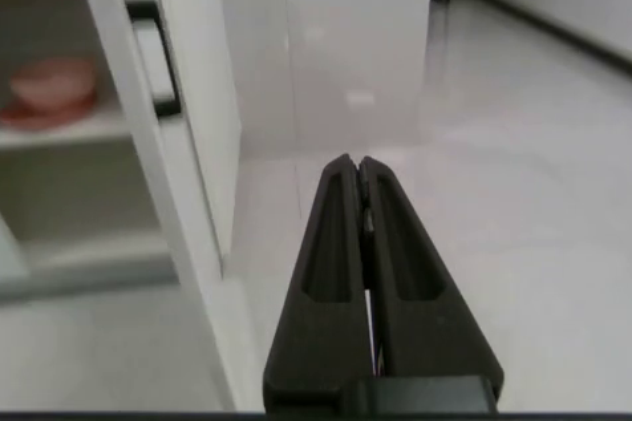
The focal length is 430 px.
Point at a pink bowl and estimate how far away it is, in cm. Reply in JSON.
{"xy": [53, 81], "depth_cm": 74.7}
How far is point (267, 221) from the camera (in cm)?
115.9
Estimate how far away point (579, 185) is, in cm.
123.2
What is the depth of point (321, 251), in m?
0.09
